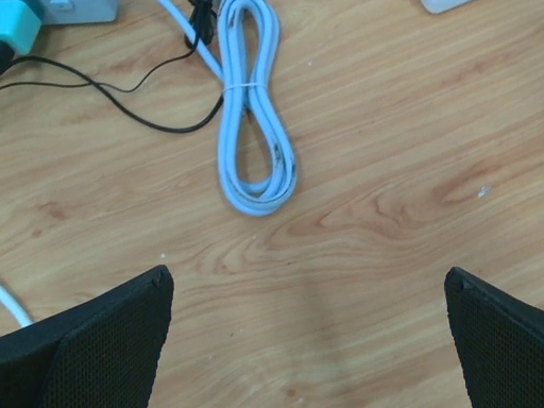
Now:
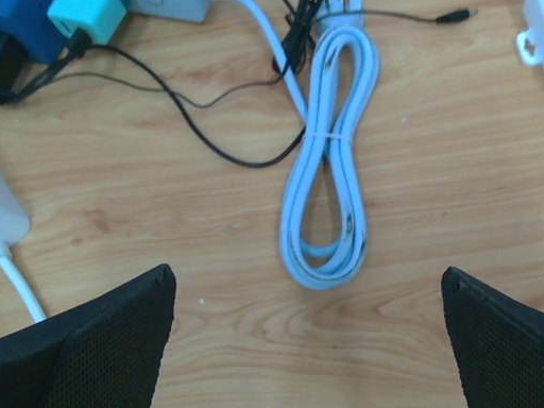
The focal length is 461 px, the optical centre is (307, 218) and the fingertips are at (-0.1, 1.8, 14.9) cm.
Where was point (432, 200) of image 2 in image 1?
[348, 122]
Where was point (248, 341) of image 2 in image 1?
[211, 278]
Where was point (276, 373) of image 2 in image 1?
[242, 298]
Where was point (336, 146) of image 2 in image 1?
[253, 93]
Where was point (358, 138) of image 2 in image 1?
[274, 86]
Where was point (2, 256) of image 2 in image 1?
out of view
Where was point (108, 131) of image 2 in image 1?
[47, 132]
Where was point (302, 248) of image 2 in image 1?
[242, 185]
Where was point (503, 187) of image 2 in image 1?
[405, 98]
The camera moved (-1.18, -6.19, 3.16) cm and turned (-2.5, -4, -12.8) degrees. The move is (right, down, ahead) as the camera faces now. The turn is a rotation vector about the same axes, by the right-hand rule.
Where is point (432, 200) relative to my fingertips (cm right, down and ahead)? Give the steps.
In image 1: (348, 122)
Lens distortion: small
Without the rotation = (348, 122) rotated by (2.5, 4, 12.8) degrees = (404, 115)
Parallax in y = 115 − 200 = -85 px
Pixels from centre = 115 − 218 = -103 px
Depth = (focal length × move down − pixels from centre × move ahead) ÷ parallax = (461 × (-6.19) − (-103) × 3.16) ÷ (-85) = (-2853.59 − (-325.48)) ÷ (-85) = -2528.11 ÷ (-85) = 29.7 cm
Right of the camera = (x − centre x) × depth ÷ focal length = (432 − 307) × 29.7 ÷ 461 = 8.1 cm
Down from the camera = (y − centre y) × depth ÷ focal length = (200 − 218) × 29.7 ÷ 461 = -1.2 cm
Offset = (right, down, depth) − fingertips = (8.1, -1.2, 29.7) − (-0.1, 1.8, 14.9) = (8.2, -3.0, 14.8) cm
Between the fingers? no
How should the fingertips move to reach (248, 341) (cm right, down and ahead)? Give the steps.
In image 1: (211, 278)
Lens distortion: small
Without the rotation = (211, 278) rotated by (2.5, 4, 12.8) degrees = (236, 238)
Parallax in y = 238 − 341 = -103 px
Pixels from centre = 238 − 218 = 20 px
Depth = (focal length × move down − pixels from centre × move ahead) ÷ parallax = (461 × (-6.19) − 20 × 3.16) ÷ (-103) = (-2853.59 − 63.2) ÷ (-103) = -2916.79 ÷ (-103) = 28.3 cm
Right of the camera = (x − centre x) × depth ÷ focal length = (248 − 307) × 28.3 ÷ 461 = -3.6 cm
Down from the camera = (y − centre y) × depth ÷ focal length = (341 − 218) × 28.3 ÷ 461 = 7.6 cm
Offset = (right, down, depth) − fingertips = (-3.6, 7.6, 28.3) − (-0.1, 1.8, 14.9) = (-3.5, 5.8, 13.4) cm
Between the fingers? no
